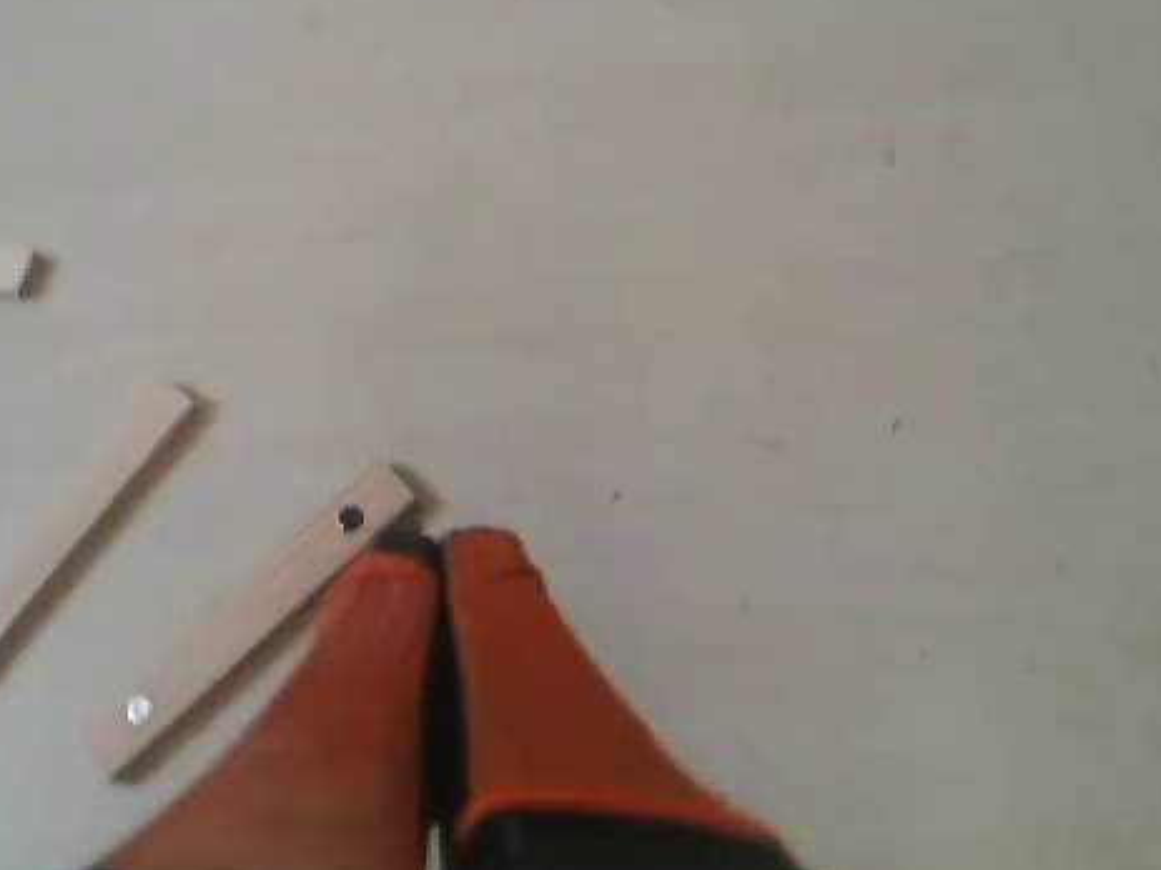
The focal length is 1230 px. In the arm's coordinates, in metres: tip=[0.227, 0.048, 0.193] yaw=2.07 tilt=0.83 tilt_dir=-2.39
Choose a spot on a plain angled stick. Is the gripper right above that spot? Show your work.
Plain angled stick: pixel (66, 547)
Spot straight below the gripper: (655, 777)
Offset right in the picture ≈ -0.170 m
Offset up in the picture ≈ 0.066 m
Picture right, in the arm's axes = (cos(yaw), sin(yaw)) = (cos(2.07), sin(2.07)) = (-0.479, 0.878)
Picture up, in the arm's axes = (-sin(yaw), cos(yaw)) = (-0.878, -0.479)
Move = offset right × picture right + offset up × picture up = -0.170 × (-0.479, 0.878) + 0.066 × (-0.878, -0.479) = (0.023, -0.181) m
Target = tip + move = (0.227, 0.048) + (0.023, -0.181) = (0.250, -0.133) m
Distance to move = √(0.023² + (-0.181)²) = 0.182 m
Lined up (within 0.02 m)? 0.182 ≥ 0.02, so no
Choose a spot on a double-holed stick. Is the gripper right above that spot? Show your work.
Double-holed stick: pixel (254, 620)
Spot straight below the gripper: (655, 777)
Offset right in the picture ≈ -0.107 m
Offset up in the picture ≈ 0.041 m
Picture right, in the arm's axes = (cos(yaw), sin(yaw)) = (cos(2.07), sin(2.07)) = (-0.479, 0.878)
Picture up, in the arm's axes = (-sin(yaw), cos(yaw)) = (-0.878, -0.479)
Move = offset right × picture right + offset up × picture up = -0.107 × (-0.479, 0.878) + 0.041 × (-0.878, -0.479) = (0.015, -0.114) m
Target = tip + move = (0.227, 0.048) + (0.015, -0.114) = (0.242, -0.066) m
Distance to move = √(0.015² + (-0.114)²) = 0.115 m
Lined up (within 0.02 m)? 0.115 ≥ 0.02, so no
